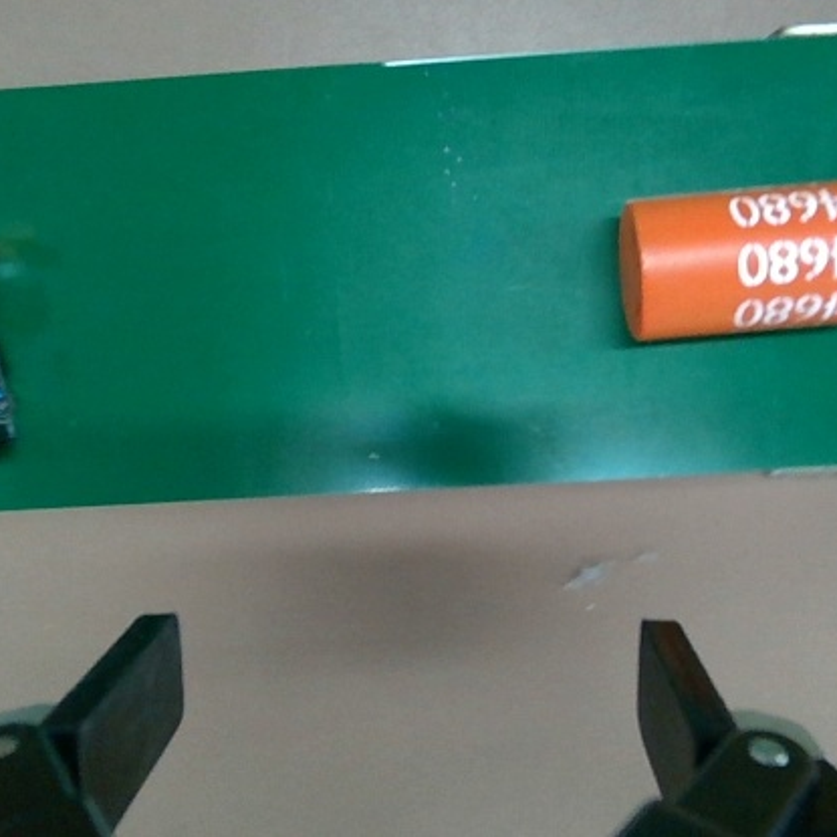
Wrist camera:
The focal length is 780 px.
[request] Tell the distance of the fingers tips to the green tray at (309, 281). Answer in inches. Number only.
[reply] 5.7
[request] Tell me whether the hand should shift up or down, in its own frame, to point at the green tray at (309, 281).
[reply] up
